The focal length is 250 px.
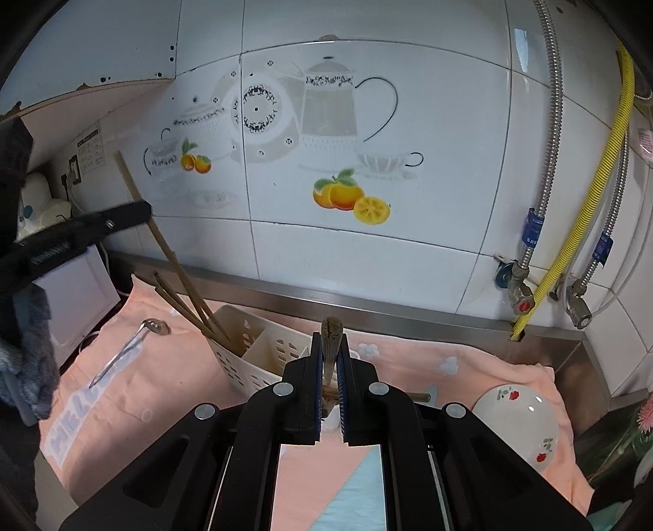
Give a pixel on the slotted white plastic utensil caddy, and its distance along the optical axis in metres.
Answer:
(261,351), 0.321 metres

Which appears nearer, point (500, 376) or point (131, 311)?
point (500, 376)

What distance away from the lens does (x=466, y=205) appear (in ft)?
0.87

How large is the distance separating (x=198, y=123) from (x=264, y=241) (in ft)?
0.70

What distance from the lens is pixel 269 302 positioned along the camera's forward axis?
41.0 centimetres

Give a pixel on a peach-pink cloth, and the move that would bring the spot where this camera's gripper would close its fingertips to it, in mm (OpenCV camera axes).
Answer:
[172, 392], offset (-266, 161, 211)

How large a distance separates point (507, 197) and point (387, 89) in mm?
192

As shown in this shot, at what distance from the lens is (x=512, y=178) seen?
0.731 ft

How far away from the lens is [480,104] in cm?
18.9

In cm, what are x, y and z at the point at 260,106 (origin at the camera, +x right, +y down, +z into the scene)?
(-8.3, -21.5, 25.5)

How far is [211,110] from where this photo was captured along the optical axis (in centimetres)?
26.6

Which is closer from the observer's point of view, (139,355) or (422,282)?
(422,282)

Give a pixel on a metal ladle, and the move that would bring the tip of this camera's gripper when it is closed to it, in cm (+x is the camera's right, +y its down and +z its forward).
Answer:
[155, 325], offset (-35.2, 6.2, 29.6)

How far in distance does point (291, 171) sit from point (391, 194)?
129 millimetres

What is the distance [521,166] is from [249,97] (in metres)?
0.35

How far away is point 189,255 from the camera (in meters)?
0.44

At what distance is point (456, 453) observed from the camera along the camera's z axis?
4.5cm

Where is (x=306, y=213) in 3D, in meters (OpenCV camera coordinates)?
(-0.026, -0.087, 0.330)

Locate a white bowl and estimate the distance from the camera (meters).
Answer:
[518, 421], 0.275 meters

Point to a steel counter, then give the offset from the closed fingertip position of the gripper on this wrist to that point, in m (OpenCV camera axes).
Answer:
(367, 305), offset (0.061, 0.005, 0.248)

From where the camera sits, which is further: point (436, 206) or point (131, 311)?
point (131, 311)

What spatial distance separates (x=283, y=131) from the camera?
0.27 metres
